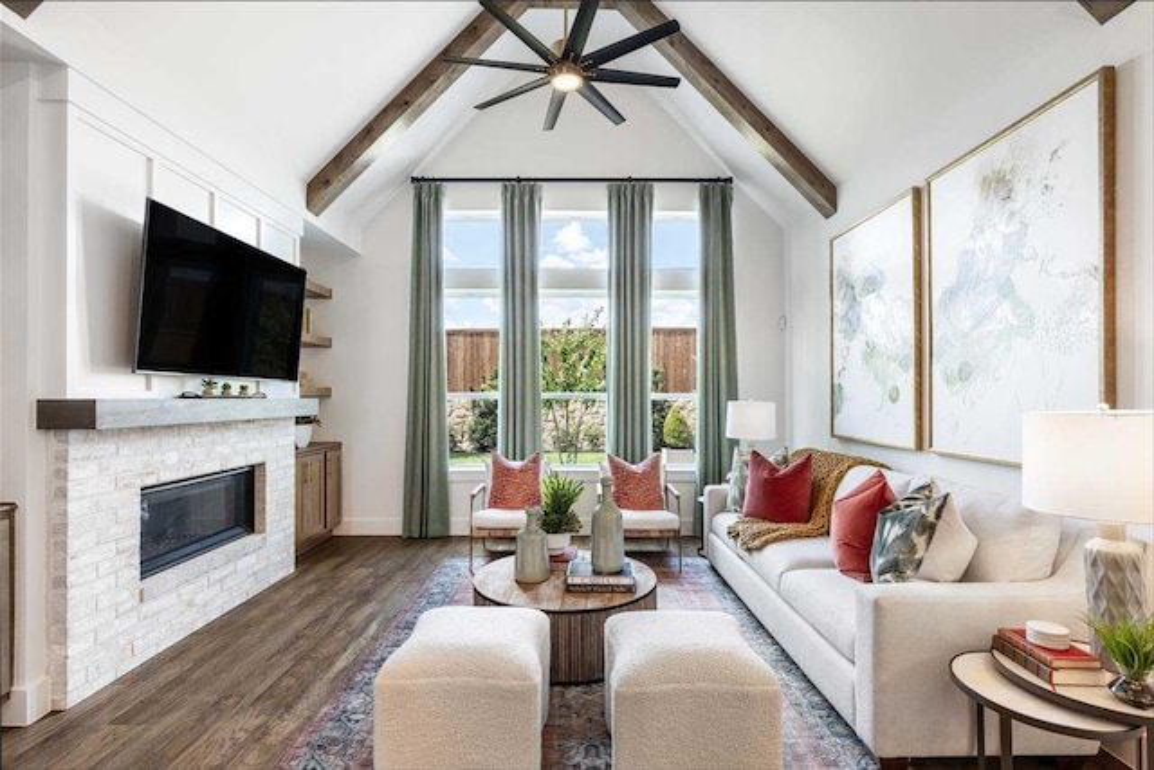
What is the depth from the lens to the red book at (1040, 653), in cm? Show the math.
Edges: (993, 636), (1100, 665)
Physical size across the view ≈ 33.2 cm
Apparent size = sqrt((1100 - 993)^2 + (665 - 636)^2) = 111 px
Focal length ≈ 600 px
Distance = focal length * physical size / apparent size = 600 * 33.2 / 111 = 179.5 cm
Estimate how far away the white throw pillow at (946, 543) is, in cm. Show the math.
Edges: (953, 494), (920, 580)
Physical size across the view ≈ 36.3 cm
Apparent size = sqrt((953 - 920)^2 + (580 - 494)^2) = 92 px
Distance = focal length * physical size / apparent size = 600 * 36.3 / 92 = 236.7 cm
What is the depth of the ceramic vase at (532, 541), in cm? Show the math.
Edges: (532, 506), (532, 586)
Physical size across the view ≈ 39.3 cm
Apparent size = 586 - 506 = 80 px
Distance = focal length * physical size / apparent size = 600 * 39.3 / 80 = 294.8 cm
